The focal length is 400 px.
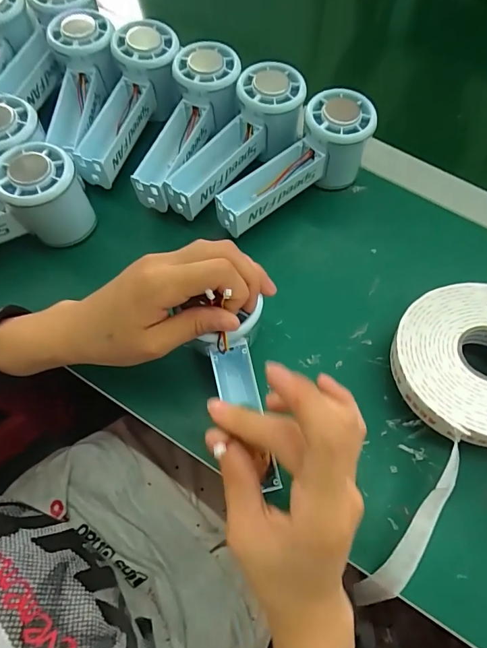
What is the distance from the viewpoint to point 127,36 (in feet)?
1.235

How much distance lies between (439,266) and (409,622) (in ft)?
2.349

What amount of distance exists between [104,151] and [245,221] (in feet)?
0.421

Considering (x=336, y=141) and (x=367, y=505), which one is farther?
(x=336, y=141)

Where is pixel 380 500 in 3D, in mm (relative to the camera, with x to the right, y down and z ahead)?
(93, 120, 256)

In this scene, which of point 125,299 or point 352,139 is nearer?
point 125,299

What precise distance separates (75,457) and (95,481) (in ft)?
0.108

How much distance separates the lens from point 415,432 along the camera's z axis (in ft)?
0.902

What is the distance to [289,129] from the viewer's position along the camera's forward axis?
354 millimetres

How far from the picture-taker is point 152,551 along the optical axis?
39.0cm

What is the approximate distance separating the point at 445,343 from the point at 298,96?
231mm

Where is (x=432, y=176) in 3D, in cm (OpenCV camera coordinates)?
(18.7, -14.4, 38.8)

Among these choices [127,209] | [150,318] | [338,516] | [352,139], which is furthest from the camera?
[127,209]

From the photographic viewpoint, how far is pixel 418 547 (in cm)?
22.8

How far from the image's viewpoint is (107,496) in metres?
0.393

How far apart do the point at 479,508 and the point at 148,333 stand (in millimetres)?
243

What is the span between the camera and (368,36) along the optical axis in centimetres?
81.8

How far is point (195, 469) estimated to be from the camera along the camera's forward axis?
1.404ft

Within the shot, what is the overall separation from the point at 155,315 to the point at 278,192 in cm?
16.0

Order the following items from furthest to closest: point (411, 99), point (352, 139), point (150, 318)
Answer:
point (411, 99) → point (352, 139) → point (150, 318)

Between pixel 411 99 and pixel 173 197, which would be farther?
pixel 411 99

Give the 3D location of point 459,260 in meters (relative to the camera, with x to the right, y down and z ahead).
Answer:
(0.211, -0.061, 0.378)

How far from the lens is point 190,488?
424mm
